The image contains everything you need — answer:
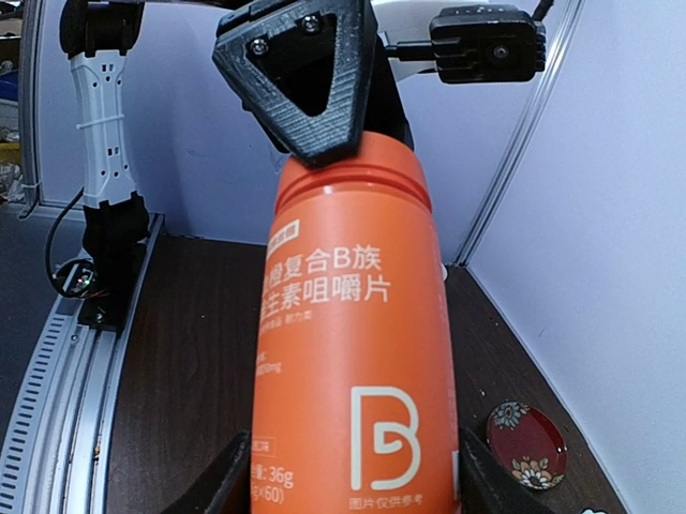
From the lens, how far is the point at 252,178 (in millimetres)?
678

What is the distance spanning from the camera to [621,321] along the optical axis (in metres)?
0.500

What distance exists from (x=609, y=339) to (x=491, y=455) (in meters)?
0.624

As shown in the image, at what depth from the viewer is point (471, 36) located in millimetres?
136

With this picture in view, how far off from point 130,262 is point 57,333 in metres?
0.154

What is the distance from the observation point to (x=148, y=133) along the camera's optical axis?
0.572 meters

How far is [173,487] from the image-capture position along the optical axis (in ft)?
0.938

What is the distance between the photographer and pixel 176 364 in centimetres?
41.4

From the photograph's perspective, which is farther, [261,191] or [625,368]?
[261,191]

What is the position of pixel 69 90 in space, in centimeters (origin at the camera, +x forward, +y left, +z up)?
(47.0, 49.8, 29.3)

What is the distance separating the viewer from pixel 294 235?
0.089m

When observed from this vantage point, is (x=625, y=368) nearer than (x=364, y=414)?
No

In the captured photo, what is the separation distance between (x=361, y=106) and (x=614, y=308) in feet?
2.097

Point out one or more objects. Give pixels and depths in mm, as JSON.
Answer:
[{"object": "small red dish", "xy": [525, 444], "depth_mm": 450}]

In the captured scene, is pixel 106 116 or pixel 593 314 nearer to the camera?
pixel 106 116

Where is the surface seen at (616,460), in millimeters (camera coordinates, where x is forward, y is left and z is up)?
(439, -467, -359)

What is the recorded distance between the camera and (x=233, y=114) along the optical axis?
599mm

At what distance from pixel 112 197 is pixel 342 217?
42.5 centimetres
